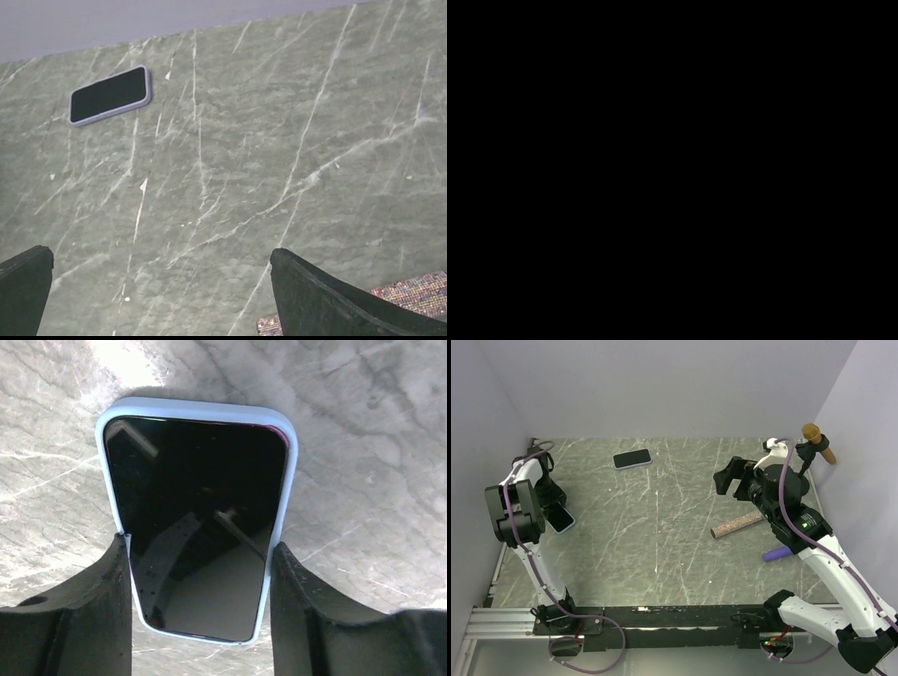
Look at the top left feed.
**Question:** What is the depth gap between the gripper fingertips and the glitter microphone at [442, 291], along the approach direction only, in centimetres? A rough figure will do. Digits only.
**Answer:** 8

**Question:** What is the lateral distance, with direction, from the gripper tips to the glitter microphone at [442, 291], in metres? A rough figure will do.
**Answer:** right: 0.25

